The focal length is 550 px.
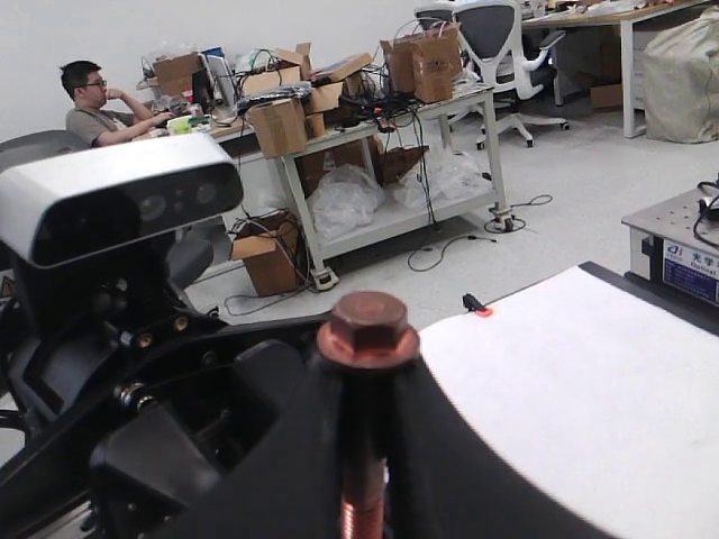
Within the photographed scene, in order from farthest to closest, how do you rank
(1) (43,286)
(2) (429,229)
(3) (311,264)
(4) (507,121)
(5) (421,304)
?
(4) (507,121)
(2) (429,229)
(3) (311,264)
(5) (421,304)
(1) (43,286)

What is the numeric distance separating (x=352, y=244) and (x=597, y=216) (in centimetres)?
114.8

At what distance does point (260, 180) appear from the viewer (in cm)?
274.5

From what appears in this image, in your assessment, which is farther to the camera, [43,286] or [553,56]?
[553,56]

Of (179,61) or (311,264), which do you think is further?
(179,61)

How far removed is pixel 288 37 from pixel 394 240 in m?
1.978

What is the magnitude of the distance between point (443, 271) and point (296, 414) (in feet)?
7.700

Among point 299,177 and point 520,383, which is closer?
point 520,383

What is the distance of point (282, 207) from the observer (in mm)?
2783

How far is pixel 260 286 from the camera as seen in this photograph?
2532 millimetres

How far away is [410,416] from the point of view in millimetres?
90

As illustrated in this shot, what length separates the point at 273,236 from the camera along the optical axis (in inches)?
98.17

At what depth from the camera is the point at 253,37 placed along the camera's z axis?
3852 mm

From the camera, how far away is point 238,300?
2588 mm

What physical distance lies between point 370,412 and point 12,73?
409.4cm

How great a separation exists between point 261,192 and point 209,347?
2.643 metres

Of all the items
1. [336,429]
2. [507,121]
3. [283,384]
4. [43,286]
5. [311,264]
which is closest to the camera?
[336,429]

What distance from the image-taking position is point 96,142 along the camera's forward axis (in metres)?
3.114

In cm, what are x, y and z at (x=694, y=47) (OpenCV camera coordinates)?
(180.9, -107.9, 301.4)

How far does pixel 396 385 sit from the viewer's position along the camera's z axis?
0.102 meters

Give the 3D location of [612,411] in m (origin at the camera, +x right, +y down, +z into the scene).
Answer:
(0.246, 0.165, 0.545)

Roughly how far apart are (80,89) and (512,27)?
8.499 feet

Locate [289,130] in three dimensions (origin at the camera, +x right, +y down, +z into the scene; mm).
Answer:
(-296, -446, 2145)
